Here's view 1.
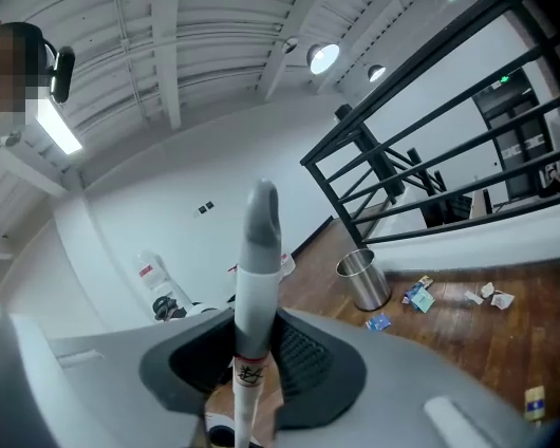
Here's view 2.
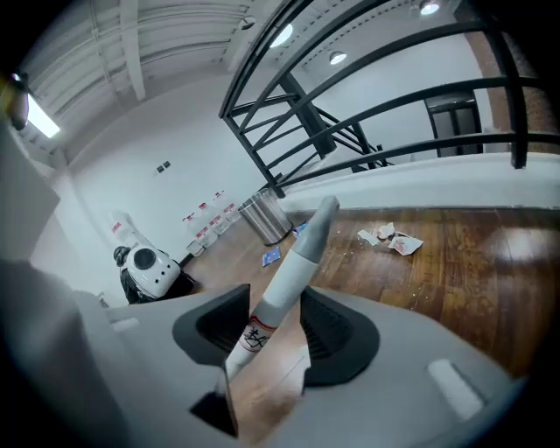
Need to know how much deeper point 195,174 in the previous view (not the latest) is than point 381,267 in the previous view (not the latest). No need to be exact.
Point 195,174 in the previous view (not the latest) sits 0.9 metres further back.
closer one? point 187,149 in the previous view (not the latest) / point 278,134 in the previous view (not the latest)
Point 187,149 in the previous view (not the latest) sits closer.
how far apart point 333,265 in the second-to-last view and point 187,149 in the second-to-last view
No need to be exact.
2.4 metres or so.
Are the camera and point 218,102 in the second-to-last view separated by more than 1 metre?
yes
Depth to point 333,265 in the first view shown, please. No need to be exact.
Around 1.6 metres.
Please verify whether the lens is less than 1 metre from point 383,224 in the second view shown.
yes
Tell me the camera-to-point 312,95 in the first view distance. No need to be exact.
I'd say 3.5 metres.
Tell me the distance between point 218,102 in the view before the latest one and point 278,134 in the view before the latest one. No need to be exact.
~1.2 metres
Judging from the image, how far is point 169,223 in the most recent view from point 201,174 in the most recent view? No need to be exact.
I get 0.9 metres.
